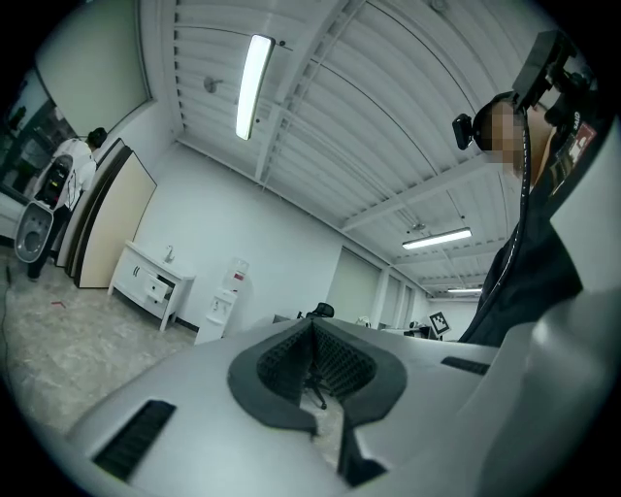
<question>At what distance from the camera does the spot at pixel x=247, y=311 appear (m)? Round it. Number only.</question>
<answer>2.1</answer>
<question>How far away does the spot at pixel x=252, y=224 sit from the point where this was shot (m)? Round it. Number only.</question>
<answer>2.4</answer>
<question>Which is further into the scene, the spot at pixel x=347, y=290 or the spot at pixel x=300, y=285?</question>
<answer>spot at pixel x=347, y=290</answer>
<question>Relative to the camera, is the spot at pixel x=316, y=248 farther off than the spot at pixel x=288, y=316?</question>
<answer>Yes</answer>
